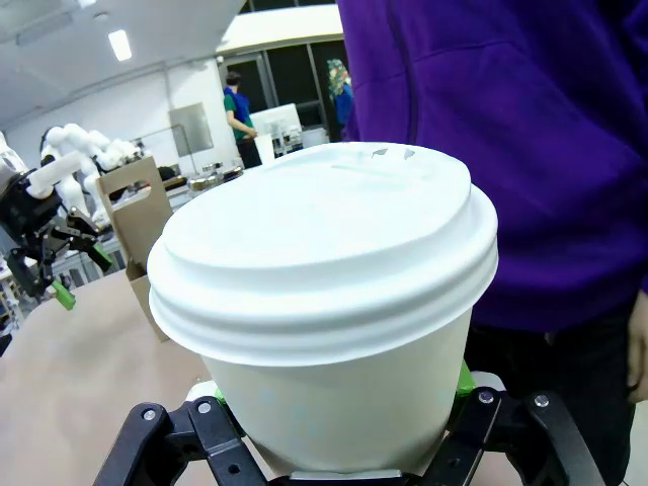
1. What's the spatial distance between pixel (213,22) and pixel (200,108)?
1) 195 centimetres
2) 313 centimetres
1
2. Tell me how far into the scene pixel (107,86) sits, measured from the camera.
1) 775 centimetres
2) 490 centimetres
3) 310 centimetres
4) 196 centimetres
2
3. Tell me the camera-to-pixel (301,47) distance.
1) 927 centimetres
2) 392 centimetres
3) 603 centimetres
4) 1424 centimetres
3
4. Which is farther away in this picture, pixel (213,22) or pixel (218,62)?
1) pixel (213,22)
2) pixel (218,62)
2
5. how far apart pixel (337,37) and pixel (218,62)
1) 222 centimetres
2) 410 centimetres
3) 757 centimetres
1
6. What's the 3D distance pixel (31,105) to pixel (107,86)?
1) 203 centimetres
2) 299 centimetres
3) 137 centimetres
3
